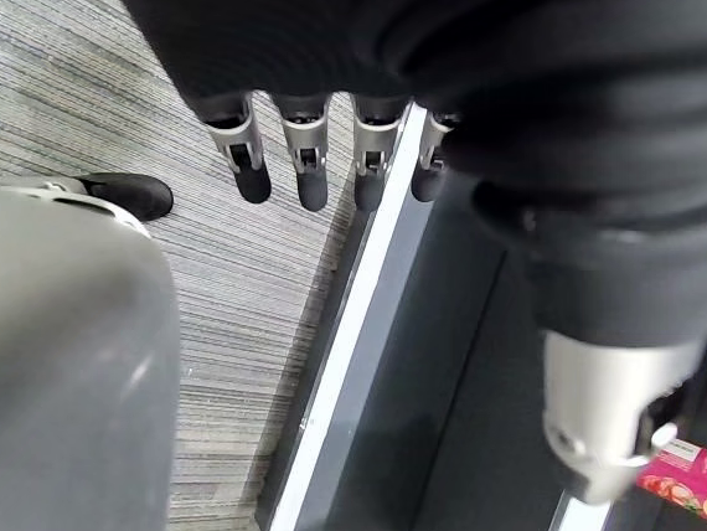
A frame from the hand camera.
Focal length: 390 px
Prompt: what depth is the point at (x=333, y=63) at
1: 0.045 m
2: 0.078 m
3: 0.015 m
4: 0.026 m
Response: 2: 0.078 m

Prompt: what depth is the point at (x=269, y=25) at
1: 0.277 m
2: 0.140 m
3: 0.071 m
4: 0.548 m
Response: 3: 0.071 m

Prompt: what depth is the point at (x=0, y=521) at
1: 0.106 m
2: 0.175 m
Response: 1: 0.106 m

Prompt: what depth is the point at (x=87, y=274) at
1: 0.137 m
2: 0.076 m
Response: 1: 0.137 m

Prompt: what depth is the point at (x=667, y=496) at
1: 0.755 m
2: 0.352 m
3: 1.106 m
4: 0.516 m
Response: 2: 0.352 m

